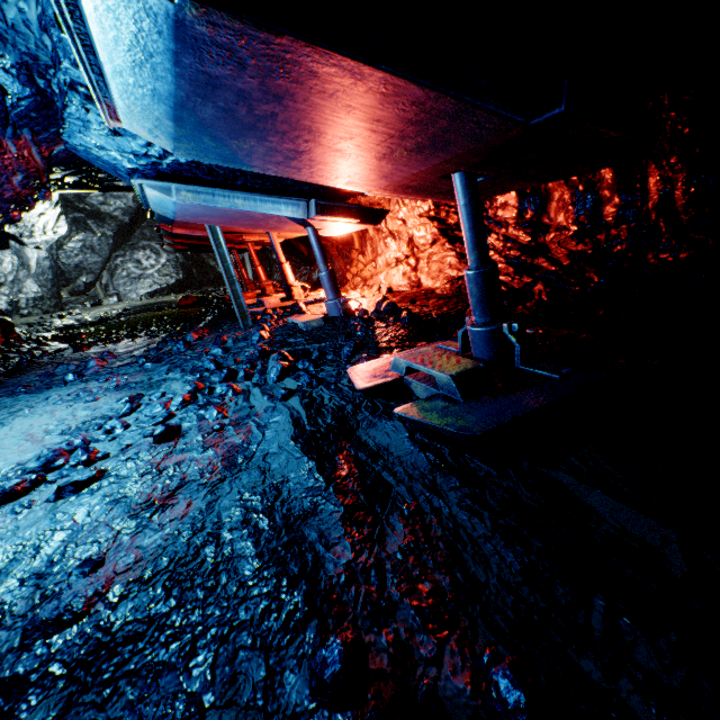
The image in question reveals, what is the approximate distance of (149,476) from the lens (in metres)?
2.42

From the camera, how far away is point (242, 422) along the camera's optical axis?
9.96 feet

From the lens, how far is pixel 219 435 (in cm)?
285

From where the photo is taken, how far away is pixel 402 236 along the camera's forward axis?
24.2 ft

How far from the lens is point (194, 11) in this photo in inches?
44.6

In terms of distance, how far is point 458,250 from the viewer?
6246 mm

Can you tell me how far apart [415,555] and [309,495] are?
2.25 feet

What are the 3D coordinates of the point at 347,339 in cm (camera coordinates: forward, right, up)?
(465, -17, 27)

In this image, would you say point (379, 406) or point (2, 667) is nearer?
point (2, 667)

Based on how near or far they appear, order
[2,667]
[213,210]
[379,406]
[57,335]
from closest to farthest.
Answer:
1. [2,667]
2. [379,406]
3. [213,210]
4. [57,335]

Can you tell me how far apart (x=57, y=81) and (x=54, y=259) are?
17.0 meters

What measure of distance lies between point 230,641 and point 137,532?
0.97 m

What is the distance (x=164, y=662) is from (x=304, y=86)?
7.43 ft

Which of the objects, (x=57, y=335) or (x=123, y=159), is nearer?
(x=123, y=159)

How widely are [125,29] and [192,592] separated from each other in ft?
7.17

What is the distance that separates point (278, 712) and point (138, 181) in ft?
14.7

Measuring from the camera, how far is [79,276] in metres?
17.3

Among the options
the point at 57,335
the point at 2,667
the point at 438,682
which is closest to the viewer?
the point at 438,682

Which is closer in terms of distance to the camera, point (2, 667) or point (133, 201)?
point (2, 667)

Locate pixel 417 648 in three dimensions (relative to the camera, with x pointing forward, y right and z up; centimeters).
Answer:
(117, 19, -94)

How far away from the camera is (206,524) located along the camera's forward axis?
1.88 metres

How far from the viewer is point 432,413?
2326mm

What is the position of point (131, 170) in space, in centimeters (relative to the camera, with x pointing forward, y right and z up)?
(390, -248, 205)
